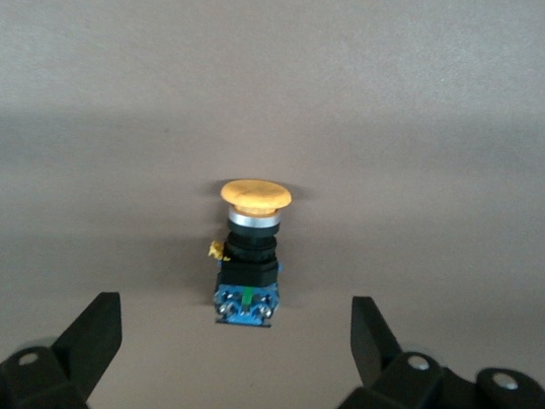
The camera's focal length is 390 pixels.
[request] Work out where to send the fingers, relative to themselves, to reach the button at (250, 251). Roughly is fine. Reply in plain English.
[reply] You'd move 0 centimetres right, 1 centimetre up and 5 centimetres forward.
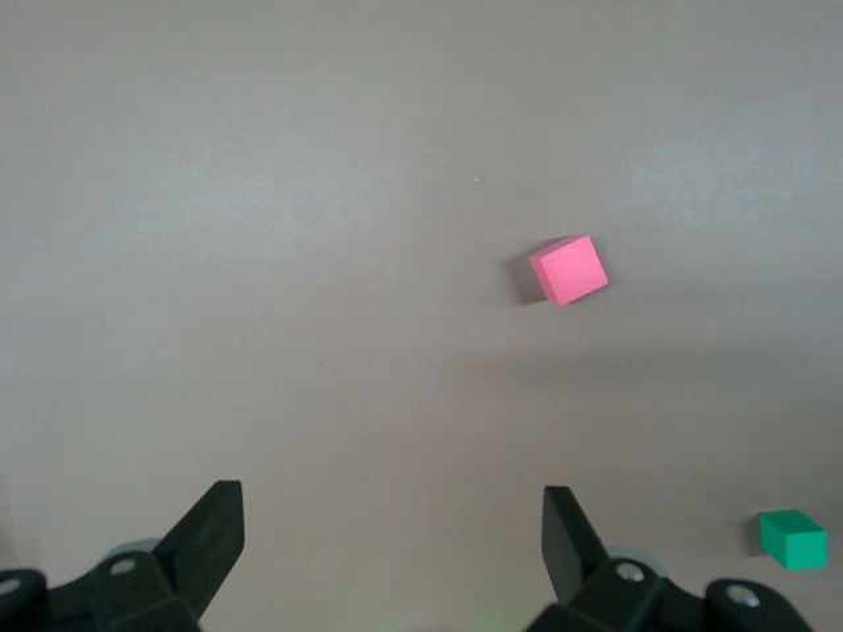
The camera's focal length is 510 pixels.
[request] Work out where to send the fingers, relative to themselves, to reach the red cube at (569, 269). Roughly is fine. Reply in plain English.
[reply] You'd move 17 centimetres right, 8 centimetres up and 41 centimetres forward.
